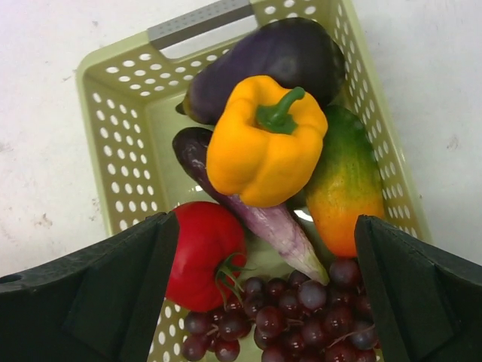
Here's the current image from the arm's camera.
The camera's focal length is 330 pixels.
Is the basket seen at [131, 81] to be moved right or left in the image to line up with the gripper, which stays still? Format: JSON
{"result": "right"}
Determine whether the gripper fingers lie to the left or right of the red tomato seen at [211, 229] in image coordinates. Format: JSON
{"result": "right"}
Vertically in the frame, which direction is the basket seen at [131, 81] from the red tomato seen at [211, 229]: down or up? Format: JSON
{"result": "up"}
